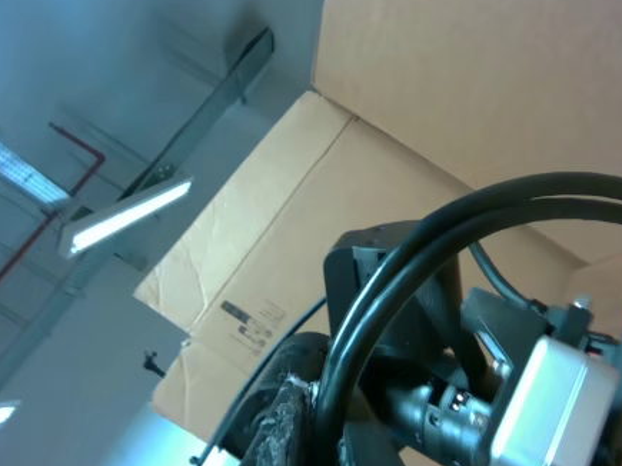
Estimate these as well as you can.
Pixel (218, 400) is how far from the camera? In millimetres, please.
About 1007 mm.
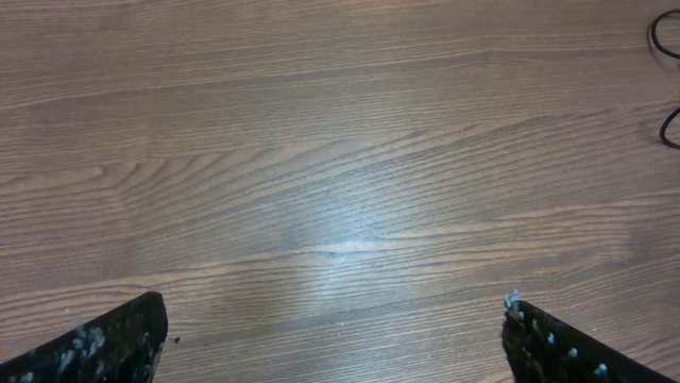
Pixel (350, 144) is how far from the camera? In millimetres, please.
About 412 mm.
